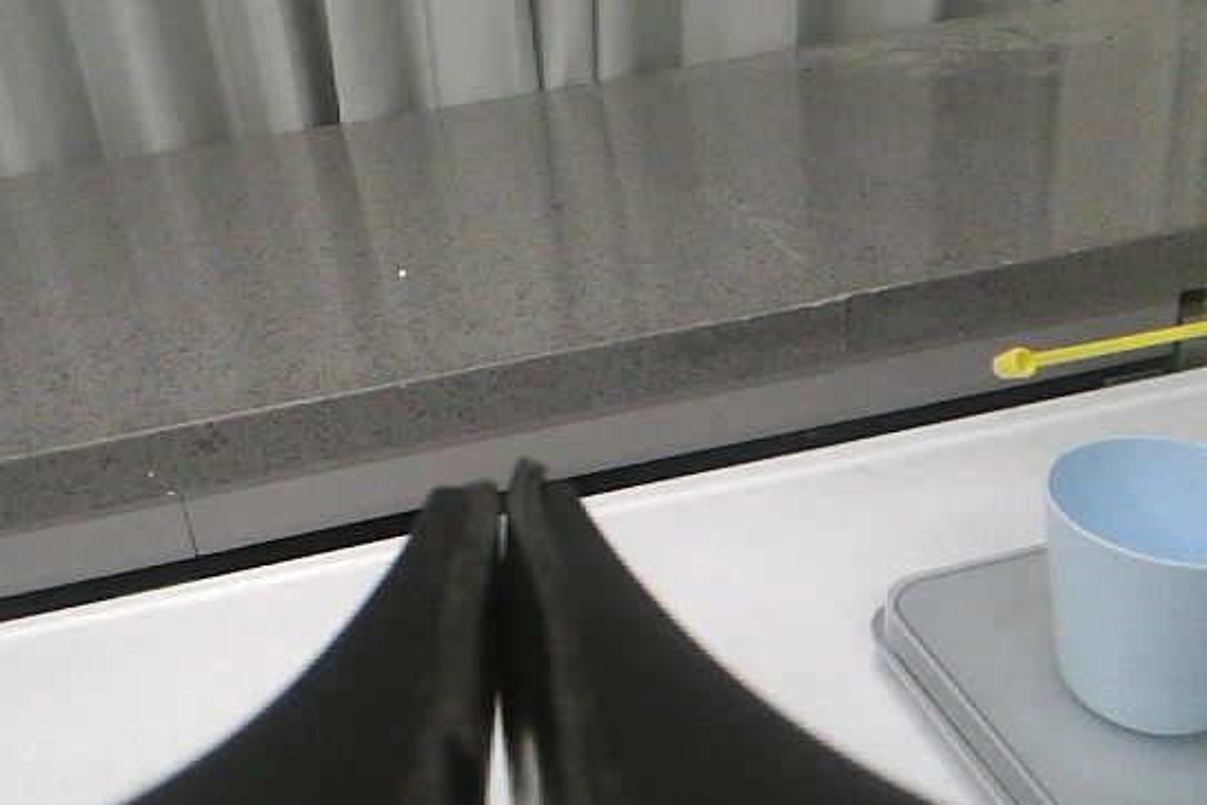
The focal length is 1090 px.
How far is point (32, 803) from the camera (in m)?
0.466
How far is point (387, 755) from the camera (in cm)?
6.7
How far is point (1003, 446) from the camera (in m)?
0.618
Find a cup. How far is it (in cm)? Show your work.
Position in the image: (1121, 584)
Edges: (1127, 437), (1127, 726)
Size in pixels = 726 - 437 = 289 px
True size ≈ 10.0 cm
Depth = focal length · true size / size in pixels = 1090 · 10.0 / 289 = 37.7 cm
